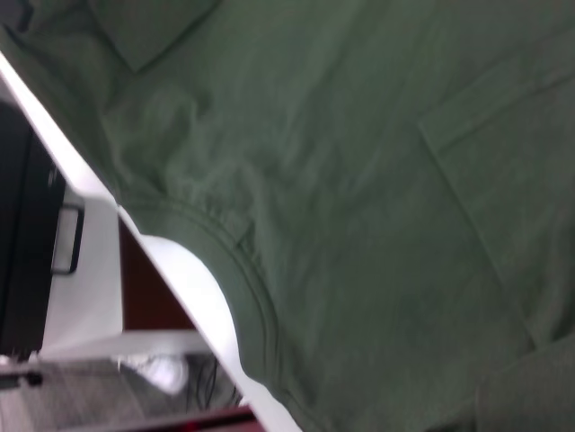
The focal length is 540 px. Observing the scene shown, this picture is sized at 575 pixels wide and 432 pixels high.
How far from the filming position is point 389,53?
0.886 ft

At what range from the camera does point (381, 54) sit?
10.71 inches

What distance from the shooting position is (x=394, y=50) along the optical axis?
0.269m
